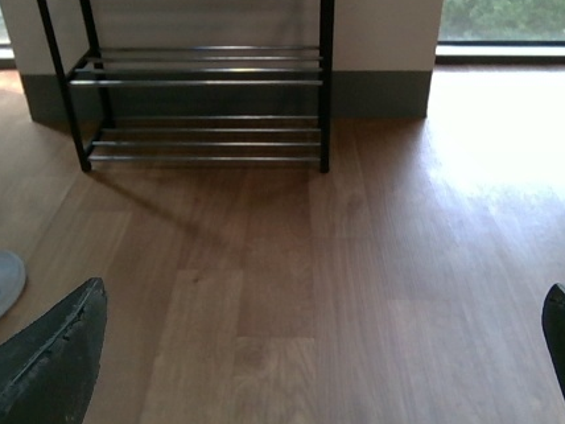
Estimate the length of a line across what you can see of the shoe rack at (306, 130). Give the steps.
Real span ≈ 52.5 cm
Edge pixels: (40, 13), (333, 13)
Span in pixels = 333 − 40 = 293 px
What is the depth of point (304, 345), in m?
0.702
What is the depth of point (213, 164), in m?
1.089
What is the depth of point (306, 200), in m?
0.978
